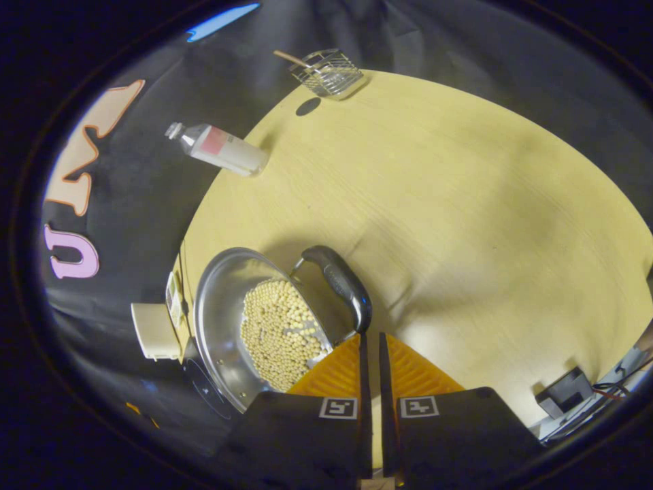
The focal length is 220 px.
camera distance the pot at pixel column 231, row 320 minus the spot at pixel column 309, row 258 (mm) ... 142
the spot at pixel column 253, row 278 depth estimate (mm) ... 275
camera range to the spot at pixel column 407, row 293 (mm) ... 177
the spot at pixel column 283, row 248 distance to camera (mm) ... 276
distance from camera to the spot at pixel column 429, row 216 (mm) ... 177
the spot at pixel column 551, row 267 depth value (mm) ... 103
